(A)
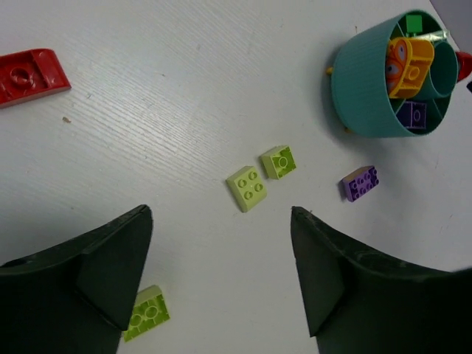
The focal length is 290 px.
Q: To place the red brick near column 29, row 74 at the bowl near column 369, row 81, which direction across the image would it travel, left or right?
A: right
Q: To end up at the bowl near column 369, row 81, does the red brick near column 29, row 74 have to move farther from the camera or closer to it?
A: farther
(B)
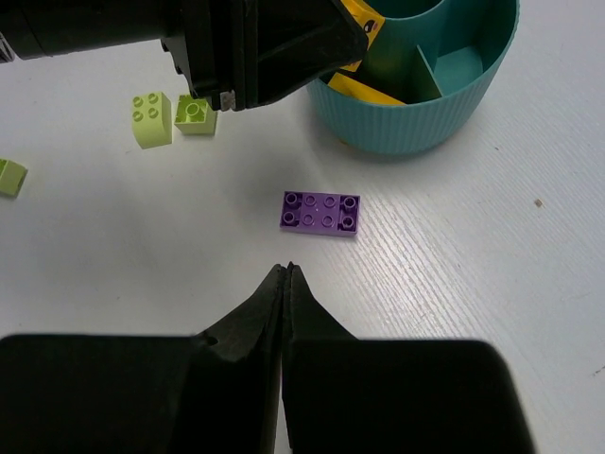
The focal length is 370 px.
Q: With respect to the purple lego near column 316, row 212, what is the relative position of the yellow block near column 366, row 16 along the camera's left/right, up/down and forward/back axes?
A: 0.025 m right, 0.108 m up and 0.092 m back
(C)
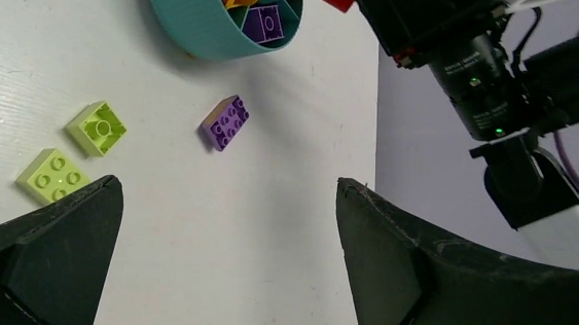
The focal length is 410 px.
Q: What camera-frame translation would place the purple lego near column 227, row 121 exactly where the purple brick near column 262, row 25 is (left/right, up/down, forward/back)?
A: 0.034 m right, 0.085 m up and 0.067 m back
